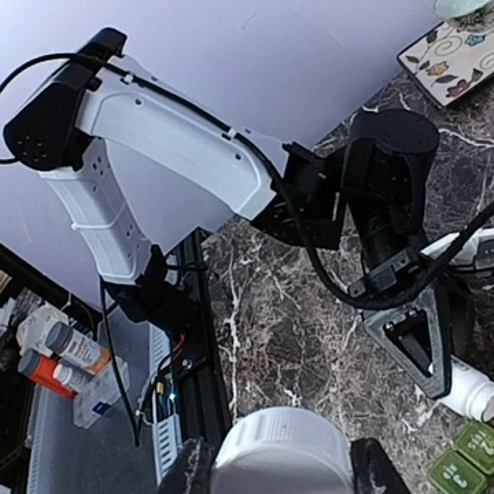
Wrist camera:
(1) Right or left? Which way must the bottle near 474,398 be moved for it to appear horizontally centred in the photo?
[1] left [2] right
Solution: 1
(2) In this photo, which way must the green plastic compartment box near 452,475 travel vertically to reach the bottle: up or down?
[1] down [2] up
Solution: 2
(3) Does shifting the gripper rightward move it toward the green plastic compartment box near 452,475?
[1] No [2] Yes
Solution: 2
